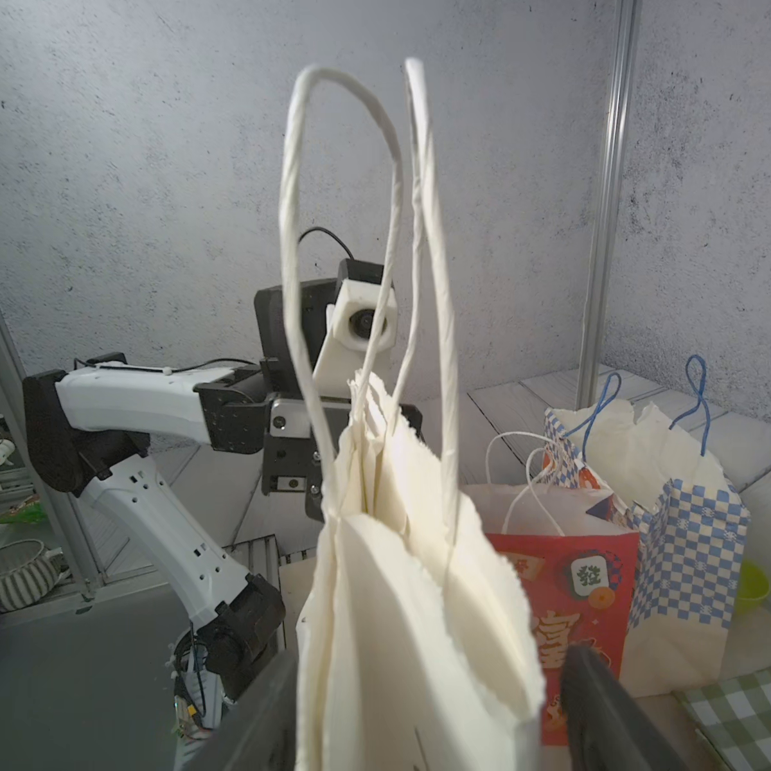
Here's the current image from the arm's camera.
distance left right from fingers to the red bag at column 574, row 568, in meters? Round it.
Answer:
That's 0.13 m right.
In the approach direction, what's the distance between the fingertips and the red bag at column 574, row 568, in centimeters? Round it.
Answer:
Close to 25 cm.
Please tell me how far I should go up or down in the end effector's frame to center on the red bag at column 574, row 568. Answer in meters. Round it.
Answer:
It's 0.23 m down in the gripper's frame.
